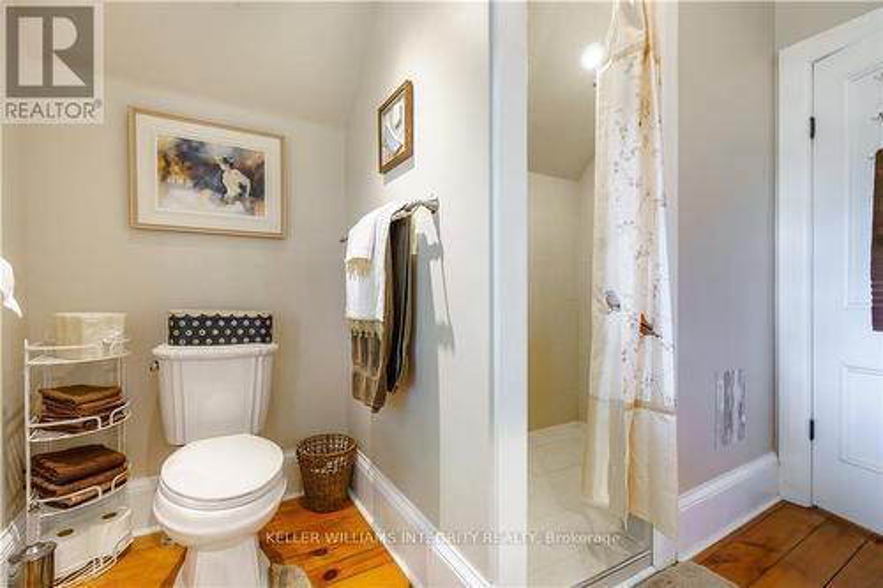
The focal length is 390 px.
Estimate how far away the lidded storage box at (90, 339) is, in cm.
139.7
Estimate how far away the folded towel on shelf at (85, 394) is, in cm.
141.4
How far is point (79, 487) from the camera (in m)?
1.357
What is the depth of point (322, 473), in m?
1.825
